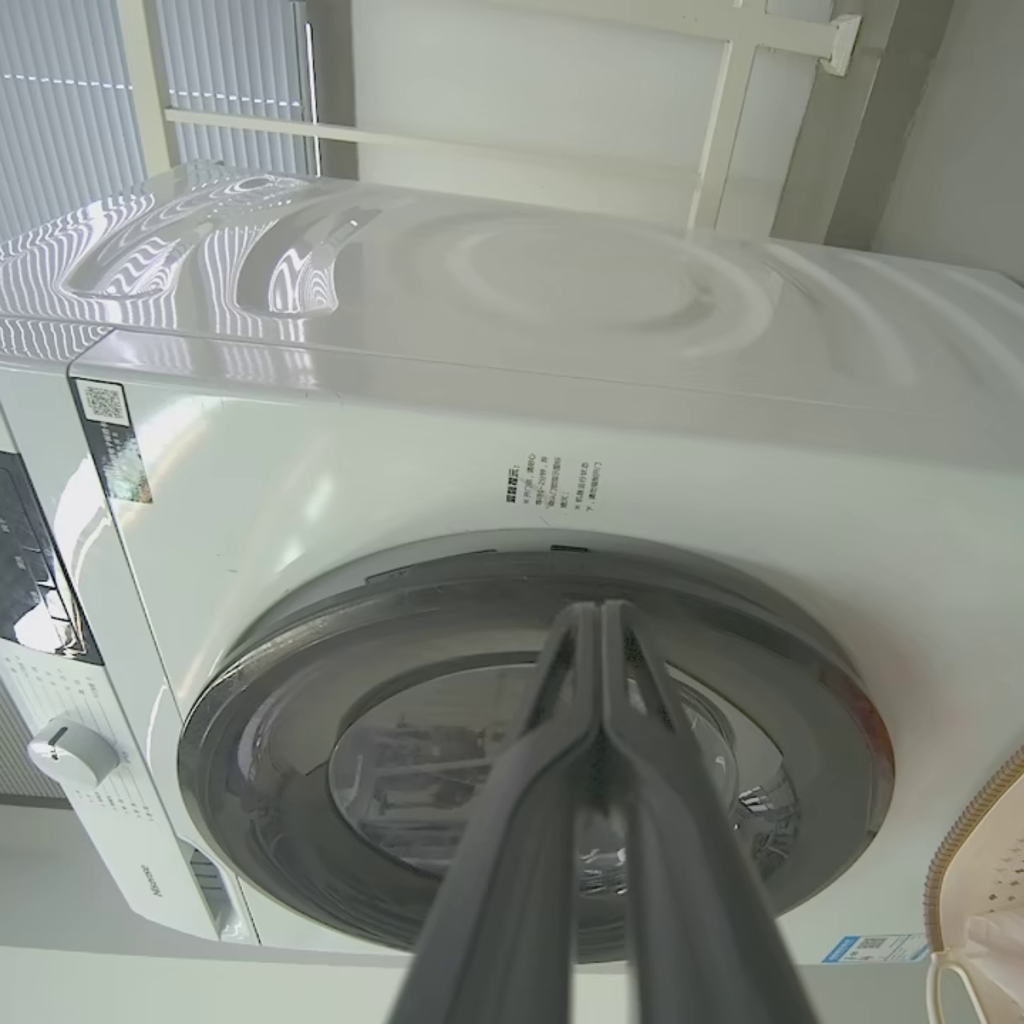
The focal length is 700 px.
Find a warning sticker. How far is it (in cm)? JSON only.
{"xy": [551, 481], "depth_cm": 37.5}
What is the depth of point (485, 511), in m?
0.387
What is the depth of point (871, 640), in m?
0.445
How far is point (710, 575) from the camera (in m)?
0.386
